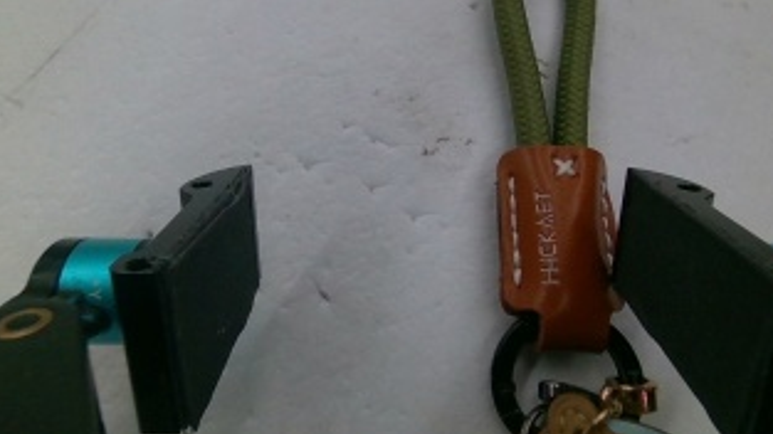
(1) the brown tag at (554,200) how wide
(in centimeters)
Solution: 2.1 centimeters
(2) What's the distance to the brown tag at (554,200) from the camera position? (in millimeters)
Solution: 103 millimeters
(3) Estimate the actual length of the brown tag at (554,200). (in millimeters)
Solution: 39 millimeters
